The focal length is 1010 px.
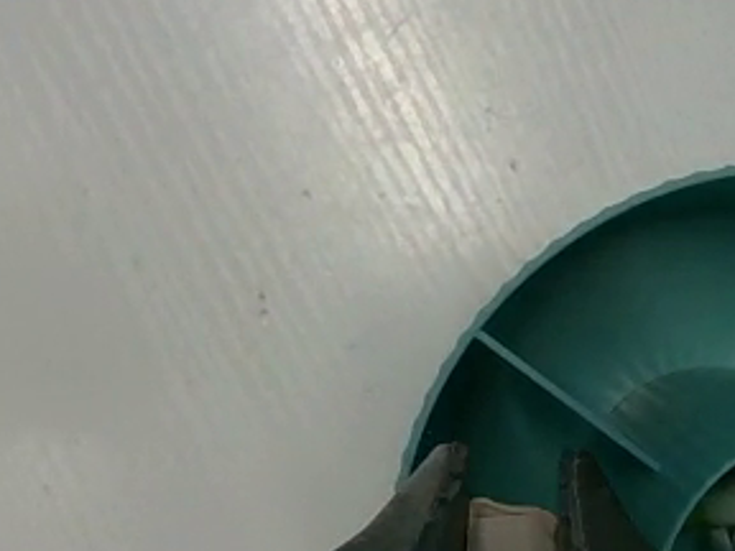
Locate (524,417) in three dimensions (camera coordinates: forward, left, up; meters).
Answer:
(0.202, -0.032, -0.029)

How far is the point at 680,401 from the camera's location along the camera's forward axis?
0.192 meters

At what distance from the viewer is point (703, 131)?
264 mm

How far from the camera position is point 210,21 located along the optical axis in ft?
0.909

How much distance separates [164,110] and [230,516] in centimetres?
10.9

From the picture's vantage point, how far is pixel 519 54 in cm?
26.9

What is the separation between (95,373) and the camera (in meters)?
0.280

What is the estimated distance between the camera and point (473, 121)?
0.270 meters

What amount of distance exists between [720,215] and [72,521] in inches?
7.36

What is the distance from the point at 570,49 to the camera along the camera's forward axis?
0.267 m

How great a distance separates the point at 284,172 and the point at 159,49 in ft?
0.147

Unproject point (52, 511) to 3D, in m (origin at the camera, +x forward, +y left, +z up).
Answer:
(0.281, 0.082, -0.063)

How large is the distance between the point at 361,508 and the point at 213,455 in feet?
0.137

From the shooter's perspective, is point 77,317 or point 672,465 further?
point 77,317

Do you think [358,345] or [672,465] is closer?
[672,465]

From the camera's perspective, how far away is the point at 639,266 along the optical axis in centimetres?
23.5

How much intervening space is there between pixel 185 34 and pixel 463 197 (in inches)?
3.29

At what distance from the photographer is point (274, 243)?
27.5 centimetres

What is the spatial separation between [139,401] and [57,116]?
7.7cm

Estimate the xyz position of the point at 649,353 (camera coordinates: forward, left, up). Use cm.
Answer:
(23.6, -6.8, -1.9)
